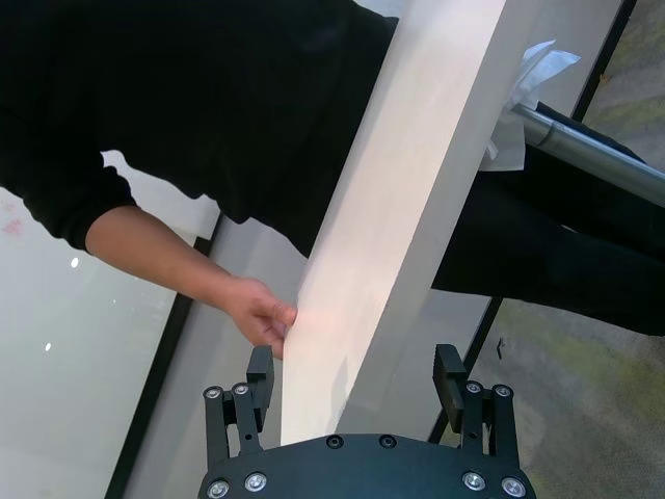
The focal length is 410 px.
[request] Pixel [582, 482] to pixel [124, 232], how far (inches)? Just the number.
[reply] 41.8
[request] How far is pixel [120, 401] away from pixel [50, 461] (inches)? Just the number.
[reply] 11.7
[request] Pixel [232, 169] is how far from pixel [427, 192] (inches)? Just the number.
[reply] 15.9
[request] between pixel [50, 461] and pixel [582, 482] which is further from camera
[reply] pixel [50, 461]
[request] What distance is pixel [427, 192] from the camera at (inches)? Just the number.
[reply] 7.3
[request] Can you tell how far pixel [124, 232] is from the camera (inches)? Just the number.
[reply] 20.8
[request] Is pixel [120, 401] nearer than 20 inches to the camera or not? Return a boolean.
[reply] false
